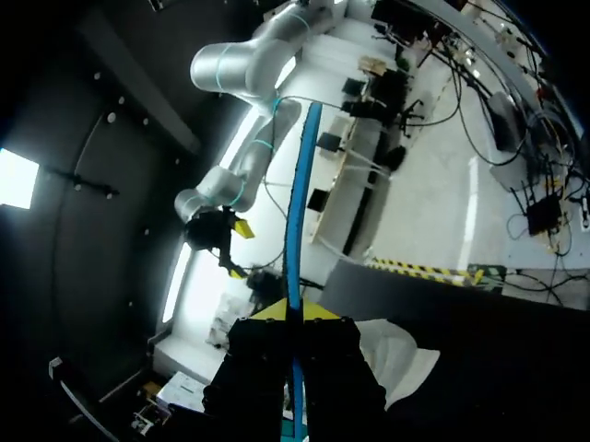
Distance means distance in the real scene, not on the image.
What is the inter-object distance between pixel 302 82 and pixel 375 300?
14.948 ft

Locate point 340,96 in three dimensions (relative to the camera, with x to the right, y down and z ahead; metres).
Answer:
(0.952, -2.749, 3.378)

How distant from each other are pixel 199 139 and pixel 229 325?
3.321 meters

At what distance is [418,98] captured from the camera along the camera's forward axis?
2029 millimetres

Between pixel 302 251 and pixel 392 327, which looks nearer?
pixel 392 327

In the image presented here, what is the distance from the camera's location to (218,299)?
3.018 meters

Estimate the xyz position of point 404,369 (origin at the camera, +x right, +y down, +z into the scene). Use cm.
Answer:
(12.8, 17.0, 15.6)

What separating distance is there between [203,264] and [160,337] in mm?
1869

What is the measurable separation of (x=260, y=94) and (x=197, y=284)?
3.476 meters

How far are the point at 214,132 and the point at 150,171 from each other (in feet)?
4.667

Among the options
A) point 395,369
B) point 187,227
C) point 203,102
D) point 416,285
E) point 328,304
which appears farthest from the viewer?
point 203,102

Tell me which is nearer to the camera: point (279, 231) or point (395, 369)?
point (395, 369)

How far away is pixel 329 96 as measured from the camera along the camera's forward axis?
3.387 meters

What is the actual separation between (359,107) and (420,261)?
241.1cm

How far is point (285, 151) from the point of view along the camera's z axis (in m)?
3.262

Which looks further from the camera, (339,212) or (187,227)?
(339,212)

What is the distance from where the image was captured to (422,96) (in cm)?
193.4

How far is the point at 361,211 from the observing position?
3.190m

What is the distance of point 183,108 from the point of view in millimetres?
2261

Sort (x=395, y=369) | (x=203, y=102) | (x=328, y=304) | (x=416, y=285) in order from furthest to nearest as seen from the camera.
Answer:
(x=203, y=102), (x=328, y=304), (x=416, y=285), (x=395, y=369)

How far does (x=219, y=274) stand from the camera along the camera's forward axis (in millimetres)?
3062

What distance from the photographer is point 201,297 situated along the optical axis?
3035 millimetres

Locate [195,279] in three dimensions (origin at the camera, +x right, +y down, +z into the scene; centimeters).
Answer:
(-178.4, 95.8, 307.4)
